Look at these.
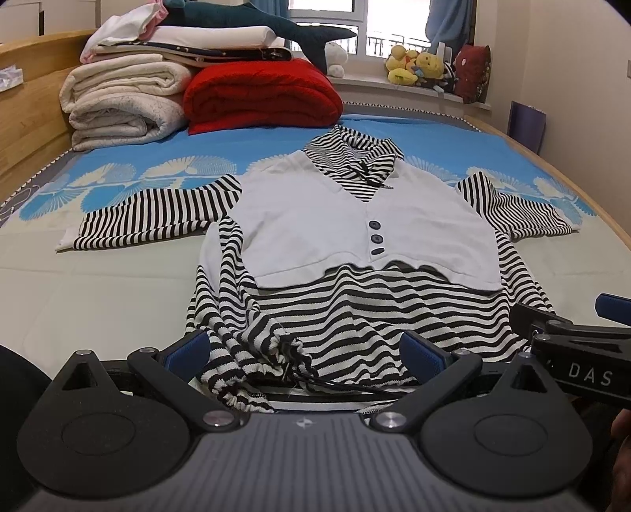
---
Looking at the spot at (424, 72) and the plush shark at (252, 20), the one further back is the spot at (424, 72).
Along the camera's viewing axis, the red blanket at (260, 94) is 89.0 cm out.
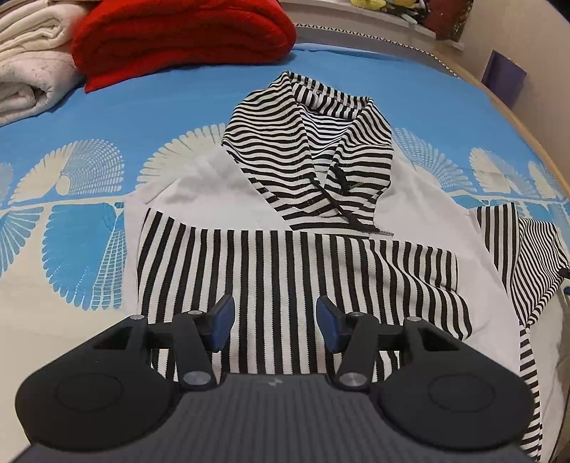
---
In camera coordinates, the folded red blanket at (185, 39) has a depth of 47.2 cm.
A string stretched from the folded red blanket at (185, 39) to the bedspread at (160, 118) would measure 25.1 cm.
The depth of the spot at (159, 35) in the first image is 79.2 cm.
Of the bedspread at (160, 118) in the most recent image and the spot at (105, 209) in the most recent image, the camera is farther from the bedspread at (160, 118) in the most recent image.
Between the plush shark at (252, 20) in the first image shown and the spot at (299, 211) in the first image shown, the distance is 100.9 cm.
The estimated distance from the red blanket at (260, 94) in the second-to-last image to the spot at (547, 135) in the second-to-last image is 148.3 cm.
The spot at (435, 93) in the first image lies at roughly 131.8 cm from the camera.
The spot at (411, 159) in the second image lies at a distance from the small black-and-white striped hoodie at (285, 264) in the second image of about 32.2 cm.
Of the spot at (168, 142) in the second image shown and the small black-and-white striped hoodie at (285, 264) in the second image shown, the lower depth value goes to the small black-and-white striped hoodie at (285, 264) in the second image shown.
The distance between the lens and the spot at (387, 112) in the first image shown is 125.8 cm.
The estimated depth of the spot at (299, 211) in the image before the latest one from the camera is 46.9 cm.
